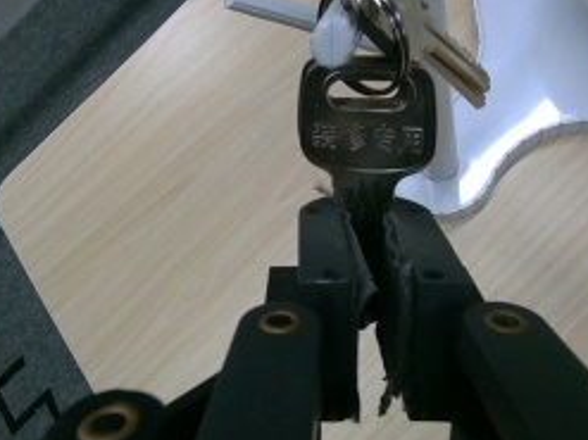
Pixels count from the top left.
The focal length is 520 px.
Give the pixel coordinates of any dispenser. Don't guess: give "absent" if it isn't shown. absent
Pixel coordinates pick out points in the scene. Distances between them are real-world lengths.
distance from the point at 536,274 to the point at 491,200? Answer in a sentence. Measured point to point, the point at 536,274 and the point at 491,200 are 4.5 centimeters apart.
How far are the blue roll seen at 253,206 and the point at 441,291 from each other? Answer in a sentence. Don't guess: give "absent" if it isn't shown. absent
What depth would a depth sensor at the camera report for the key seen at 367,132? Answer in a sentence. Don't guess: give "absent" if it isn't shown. From the lens, the key seen at 367,132 is about 10.3 centimeters away.
